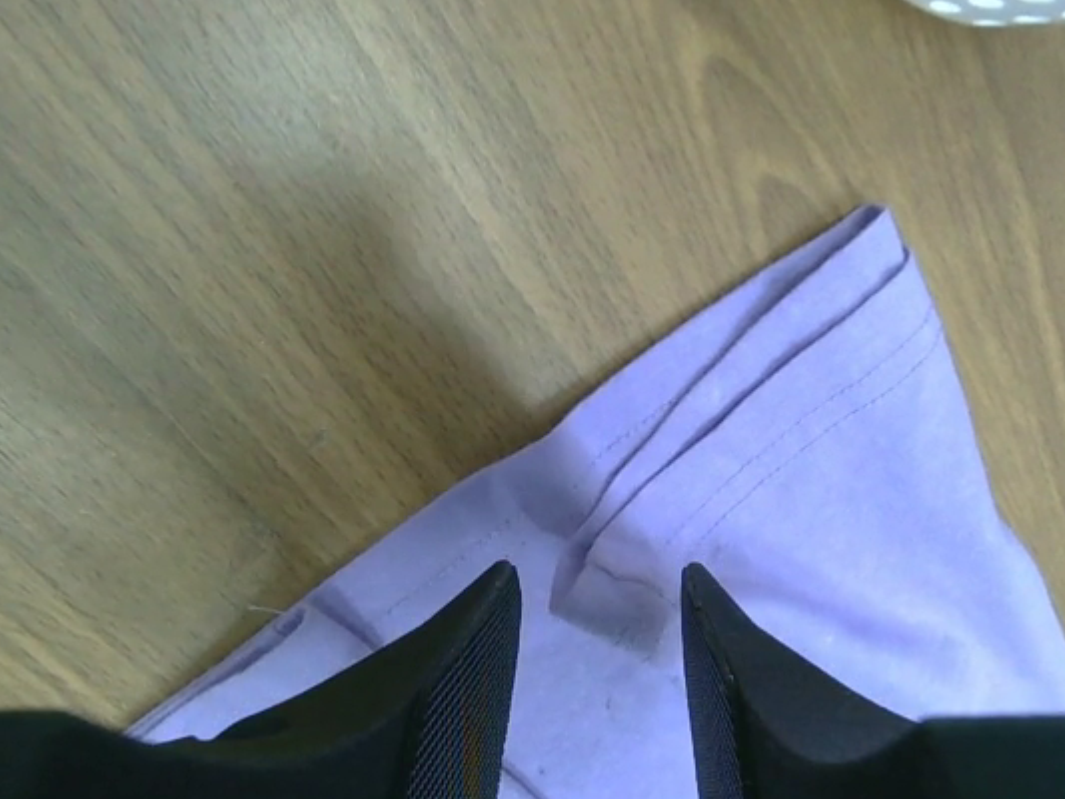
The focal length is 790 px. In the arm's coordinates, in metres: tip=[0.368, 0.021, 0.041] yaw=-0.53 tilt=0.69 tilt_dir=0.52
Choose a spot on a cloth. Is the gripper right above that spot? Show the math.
Cloth: at (786, 446)
Going straight down, the gripper lands at: (557, 540)
Error right in the image ≈ 0.057 m
Error up in the image ≈ 0.016 m
Image right, in the arm's axes = (cos(yaw), sin(yaw)) = (cos(-0.53), sin(-0.53)) = (0.863, -0.506)
Image up, in the arm's axes = (-sin(yaw), cos(yaw)) = (0.506, 0.863)
Move = error right × image right + error up × image up = 0.057 × (0.863, -0.506) + 0.016 × (0.506, 0.863) = (0.057, -0.015) m
Goal = tip + move = (0.368, 0.021) + (0.057, -0.015) = (0.425, 0.006) m
Length of the move = √(0.057² + (-0.015)²) = 0.059 m
Lined up (within 0.02 m)? 0.059 ≥ 0.02, so no
